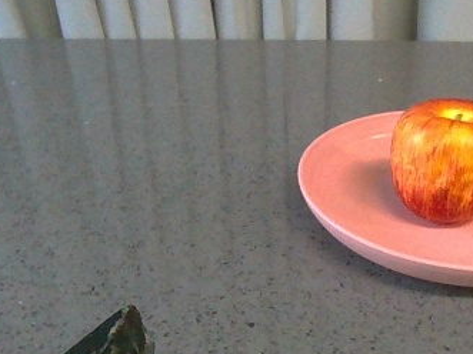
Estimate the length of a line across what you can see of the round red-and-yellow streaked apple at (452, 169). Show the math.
Actual size ≈ 7.2 cm
Edge pixels: (452, 99), (452, 223)
Size in pixels = 223 - 99 = 124 px
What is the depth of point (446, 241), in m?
0.318
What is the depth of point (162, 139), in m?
0.448
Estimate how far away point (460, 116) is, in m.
0.315
